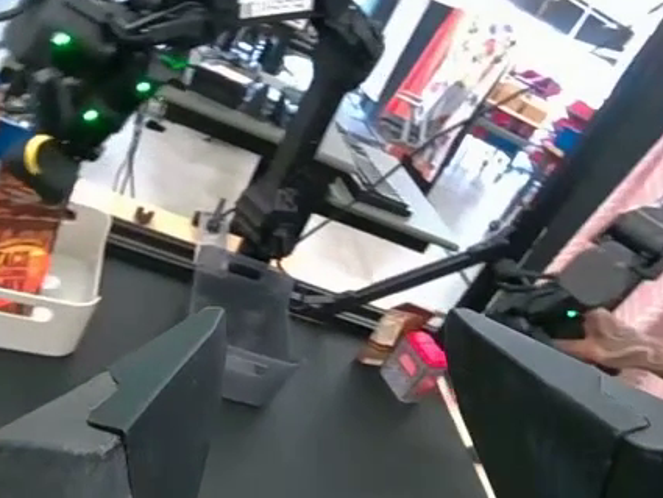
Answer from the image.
Depth to the orange-brown sachet @ (16, 233), please.
1) 33.6 in 2) 18.3 in 3) 61.5 in
-> 2
Distance between pixel (117, 320) and the orange-brown sachet @ (16, 233) please
1) 9.9 in 2) 6.8 in
-> 2
farther from camera: pixel (56, 263) or pixel (648, 416)?
1) pixel (56, 263) 2) pixel (648, 416)
-> 1
Let me check the distance from pixel (356, 266) to pixel (56, 263).
1) 23.8 in 2) 11.5 in
-> 1
i need the depth for pixel (356, 266)
1) 42.1 in 2) 20.3 in 3) 9.8 in 4) 87.3 in
-> 1
Pixel (155, 489) is less than 2 in from camera, true?
1) Yes 2) No
-> 2
Distance of pixel (373, 455) from the lens?
1) 24.4 in 2) 16.0 in
-> 1
